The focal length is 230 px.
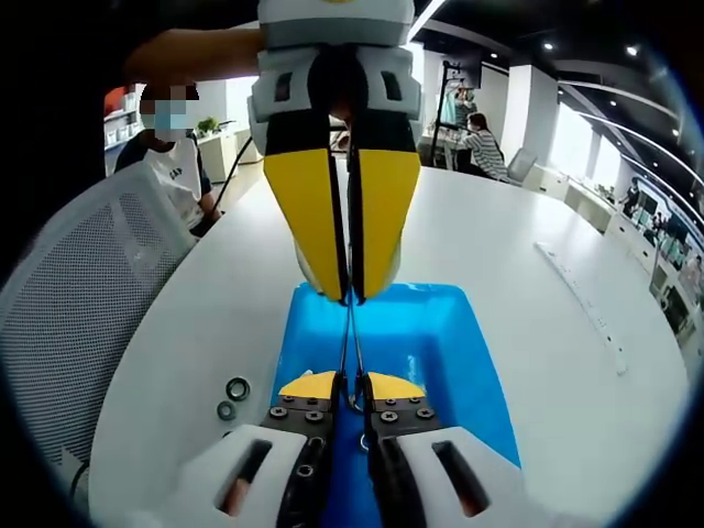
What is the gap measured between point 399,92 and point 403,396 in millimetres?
126

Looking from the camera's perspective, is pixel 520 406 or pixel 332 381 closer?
pixel 332 381

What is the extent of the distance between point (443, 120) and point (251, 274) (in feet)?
6.268

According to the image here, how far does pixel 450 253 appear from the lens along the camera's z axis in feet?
0.963

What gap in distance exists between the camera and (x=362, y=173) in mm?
66

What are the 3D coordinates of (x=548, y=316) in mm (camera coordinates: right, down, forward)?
(234, 57, 205)

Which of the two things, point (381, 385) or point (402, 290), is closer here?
point (381, 385)

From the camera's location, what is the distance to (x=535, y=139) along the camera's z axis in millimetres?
2607

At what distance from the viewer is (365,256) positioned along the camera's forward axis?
6.6cm

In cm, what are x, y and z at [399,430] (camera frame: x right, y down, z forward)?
(1.4, 5.2, 6.1)

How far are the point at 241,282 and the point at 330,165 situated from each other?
20.6 centimetres

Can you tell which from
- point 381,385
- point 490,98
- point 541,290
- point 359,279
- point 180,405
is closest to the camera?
point 359,279

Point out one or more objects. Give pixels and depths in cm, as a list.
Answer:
- container [447,353]: 16.0 cm

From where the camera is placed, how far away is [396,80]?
0.252 feet

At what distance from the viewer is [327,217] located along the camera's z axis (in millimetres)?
64

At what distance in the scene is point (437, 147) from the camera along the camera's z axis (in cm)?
193.5

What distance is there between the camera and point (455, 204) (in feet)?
1.458

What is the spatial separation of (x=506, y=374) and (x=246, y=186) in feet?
10.253
